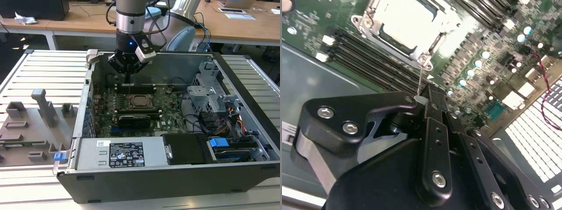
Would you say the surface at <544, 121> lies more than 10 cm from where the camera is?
Yes.
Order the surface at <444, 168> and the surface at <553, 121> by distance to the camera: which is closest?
The surface at <444, 168>.
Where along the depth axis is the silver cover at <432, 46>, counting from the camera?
19.3 cm.
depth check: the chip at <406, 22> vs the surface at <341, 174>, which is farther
The chip at <406, 22>.
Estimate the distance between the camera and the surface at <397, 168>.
6.7 cm.
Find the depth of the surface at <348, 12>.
17.7 cm.
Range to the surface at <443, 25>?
18.2 cm.
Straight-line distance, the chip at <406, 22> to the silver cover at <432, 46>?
3.8 cm.
